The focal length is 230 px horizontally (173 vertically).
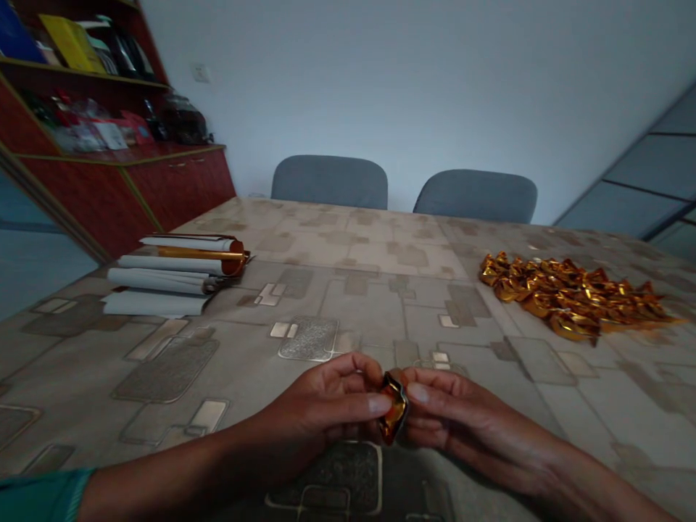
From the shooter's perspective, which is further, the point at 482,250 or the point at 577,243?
the point at 577,243

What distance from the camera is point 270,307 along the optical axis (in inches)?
13.59

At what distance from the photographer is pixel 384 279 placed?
0.425 meters

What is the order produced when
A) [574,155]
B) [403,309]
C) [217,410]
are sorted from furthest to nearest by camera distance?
[574,155], [403,309], [217,410]

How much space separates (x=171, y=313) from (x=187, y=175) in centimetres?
134.6

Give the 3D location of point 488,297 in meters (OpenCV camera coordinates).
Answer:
(0.250, 0.085, 0.399)

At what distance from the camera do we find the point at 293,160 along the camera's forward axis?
0.727 m

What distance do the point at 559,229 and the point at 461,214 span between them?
31.4 cm

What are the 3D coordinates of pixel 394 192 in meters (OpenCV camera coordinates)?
(0.348, -0.675, 1.668)

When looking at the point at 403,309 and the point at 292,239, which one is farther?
the point at 292,239

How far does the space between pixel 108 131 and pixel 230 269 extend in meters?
1.315

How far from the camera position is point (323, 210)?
0.694m

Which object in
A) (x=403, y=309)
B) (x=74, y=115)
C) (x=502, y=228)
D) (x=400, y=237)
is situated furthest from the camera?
(x=74, y=115)

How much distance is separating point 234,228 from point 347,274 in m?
0.329

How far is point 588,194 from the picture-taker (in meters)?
1.494

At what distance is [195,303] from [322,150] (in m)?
1.728

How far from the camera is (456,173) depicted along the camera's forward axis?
734 millimetres

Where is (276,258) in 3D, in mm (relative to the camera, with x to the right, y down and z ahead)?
(-141, -8, 461)

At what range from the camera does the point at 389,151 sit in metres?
1.501

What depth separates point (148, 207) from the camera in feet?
3.525

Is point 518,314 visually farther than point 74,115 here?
No

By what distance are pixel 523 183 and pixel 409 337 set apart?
31.78 inches

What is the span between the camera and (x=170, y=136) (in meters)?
1.390
